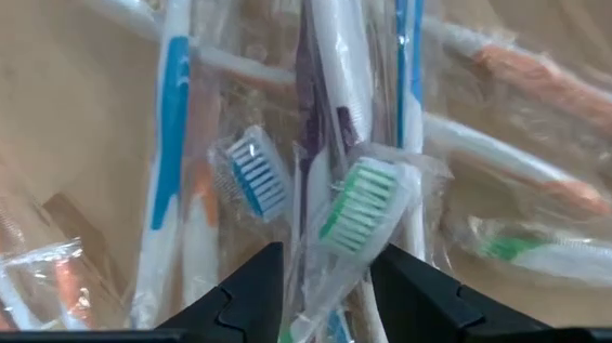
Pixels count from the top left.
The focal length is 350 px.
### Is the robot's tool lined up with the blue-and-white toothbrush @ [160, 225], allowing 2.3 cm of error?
no

